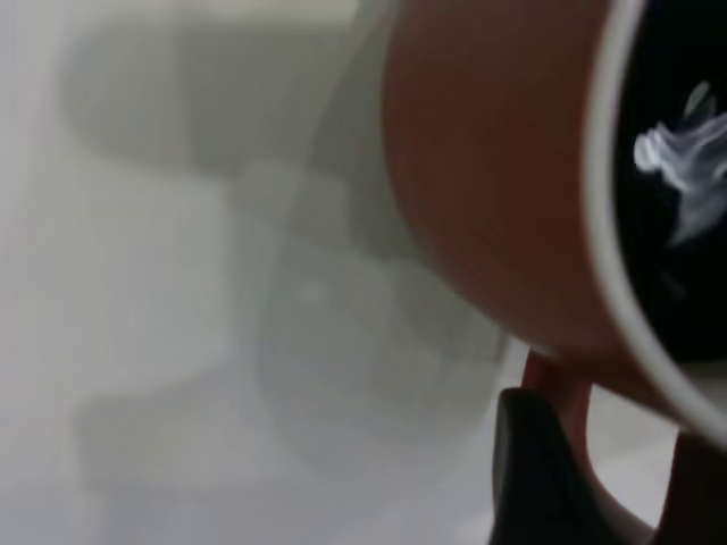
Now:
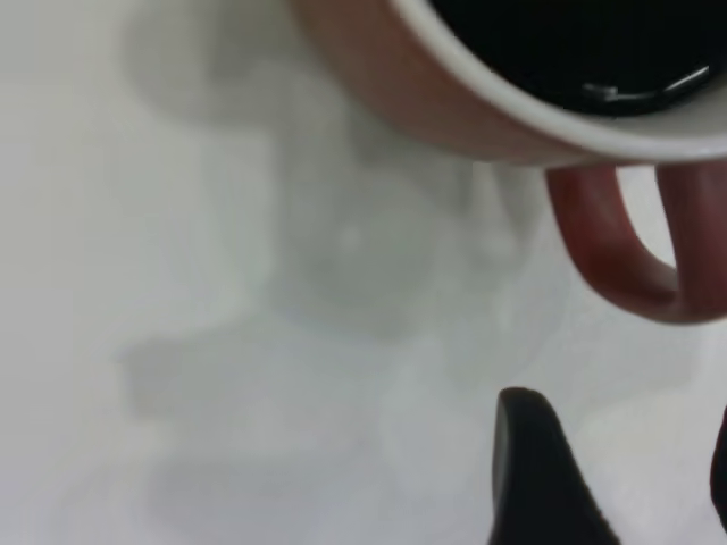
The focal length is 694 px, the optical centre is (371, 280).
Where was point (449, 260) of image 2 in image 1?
out of view
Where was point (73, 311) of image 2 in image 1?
out of view
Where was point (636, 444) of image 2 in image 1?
out of view
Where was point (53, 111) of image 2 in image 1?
out of view
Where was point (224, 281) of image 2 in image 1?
out of view
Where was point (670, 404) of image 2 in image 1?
out of view
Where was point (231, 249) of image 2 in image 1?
out of view
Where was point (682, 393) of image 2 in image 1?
out of view
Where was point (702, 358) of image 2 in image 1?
out of view
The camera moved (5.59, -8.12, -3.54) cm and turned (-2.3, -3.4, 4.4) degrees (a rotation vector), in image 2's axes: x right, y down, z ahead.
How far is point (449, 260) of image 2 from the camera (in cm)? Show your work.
In image 1: out of view, so can't triangulate
Depth: about 19.2 cm
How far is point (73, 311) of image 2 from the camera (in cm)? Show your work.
In image 1: out of view, so can't triangulate
Depth: about 18.5 cm
